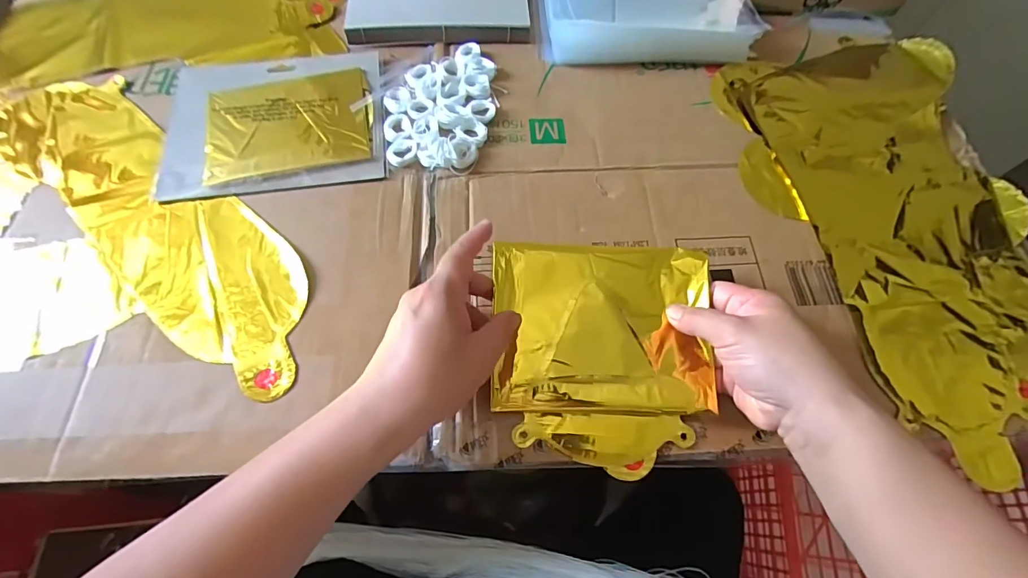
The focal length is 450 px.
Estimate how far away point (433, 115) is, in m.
0.421
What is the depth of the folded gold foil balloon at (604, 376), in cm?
32.2
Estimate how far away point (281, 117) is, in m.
0.421
